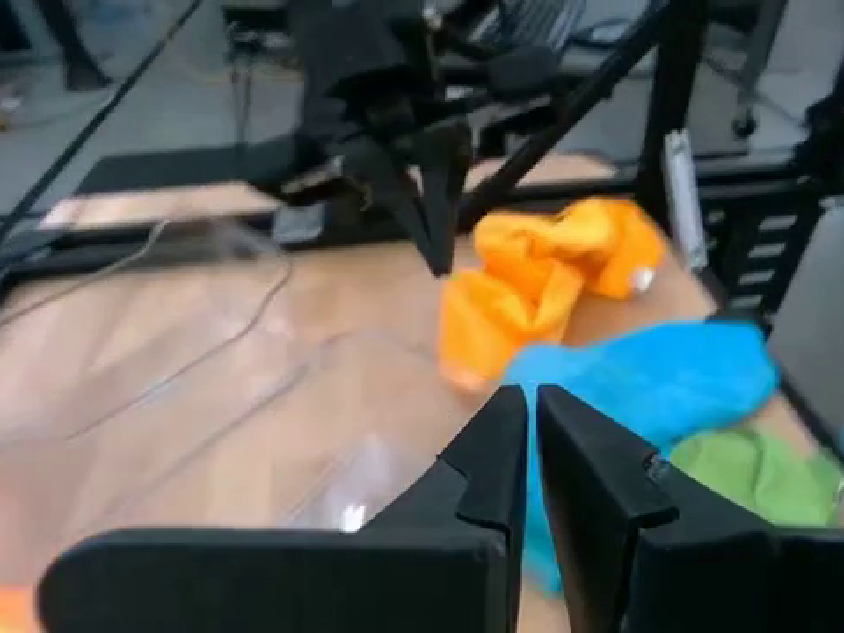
Operator: Robot: what's my move to the green towel at x=786, y=486 in my own frame, on all axes?
Robot: right: 18 centimeters / down: 16 centimeters / forward: 20 centimeters
Operator: Whether the blue towel at x=677, y=378 is to the gripper's right.
Robot: yes
Operator: Going 15 centimeters along the direction the fingers point: short of the blue towel at x=677, y=378 still?
Robot: yes
